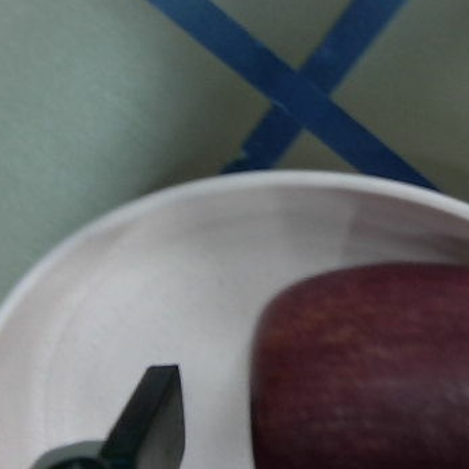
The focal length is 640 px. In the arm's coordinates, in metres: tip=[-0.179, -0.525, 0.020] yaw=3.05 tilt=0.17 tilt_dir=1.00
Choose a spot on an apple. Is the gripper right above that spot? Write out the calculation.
Apple: pixel (420, 423)
Going straight down, the gripper lands at: (373, 332)
Gap right in the image ≈ 0.010 m
Gap up in the image ≈ 0.023 m, after correcting for the viewing angle (in raw pixels, the point is below the landing spot)
Image right, in the arm's axes = (cos(yaw), sin(yaw)) = (cos(3.05), sin(3.05)) = (-0.996, 0.091)
Image up, in the arm's axes = (-sin(yaw), cos(yaw)) = (-0.091, -0.996)
Move = gap right · image right + gap up · image up = 0.010 · (-0.996, 0.091) + 0.023 · (-0.091, -0.996) = (-0.012, -0.022) m
Target = tip + move = (-0.179, -0.525) + (-0.012, -0.022) = (-0.191, -0.547) m
Distance to move = √((-0.012)² + (-0.022)²) = 0.025 m
Lined up (within 0.02 m)? 0.025 ≥ 0.02, so no
